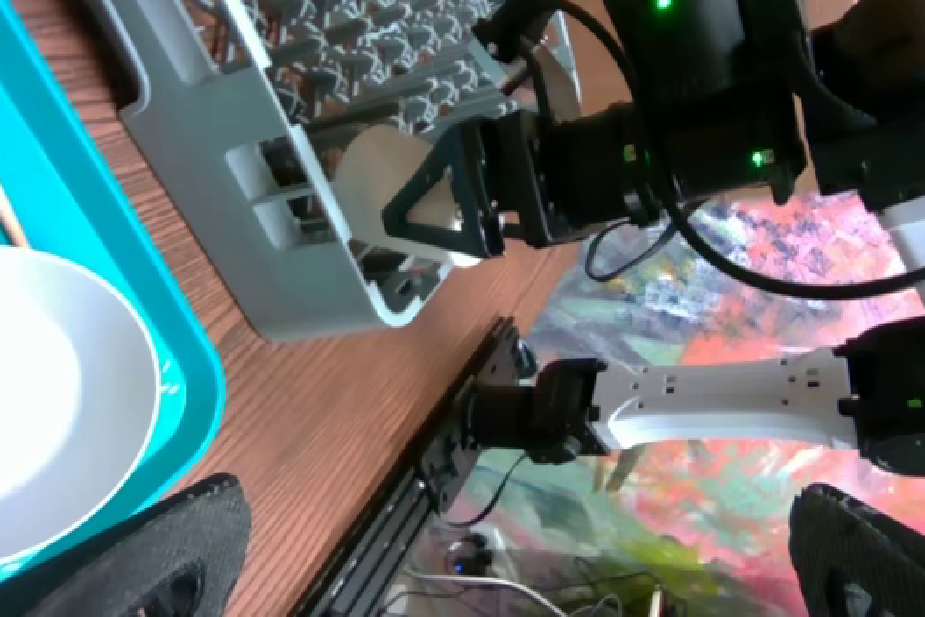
The bowl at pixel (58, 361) — left of the gripper or not?

Yes.

How far ahead of the fingertips, along the approach axis, is the bowl (metres)?

0.155 metres.

